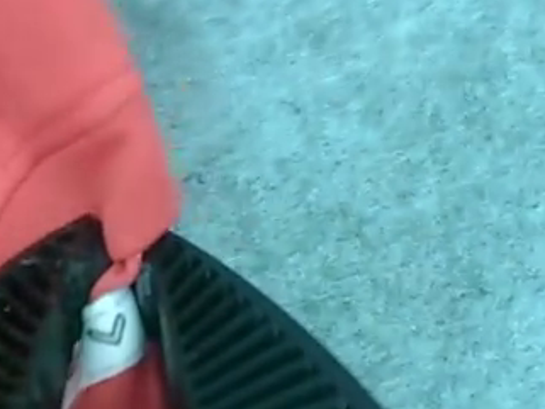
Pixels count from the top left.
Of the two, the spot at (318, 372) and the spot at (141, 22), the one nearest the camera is the spot at (318, 372).
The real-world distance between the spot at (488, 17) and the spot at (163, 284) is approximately 0.09m.
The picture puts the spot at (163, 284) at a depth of 0.11m.
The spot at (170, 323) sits 0.11m from the camera.
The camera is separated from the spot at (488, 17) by 0.15m.
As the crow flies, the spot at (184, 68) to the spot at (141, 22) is 0.01m.
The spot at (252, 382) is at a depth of 0.10m.
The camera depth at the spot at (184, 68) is 0.14m.
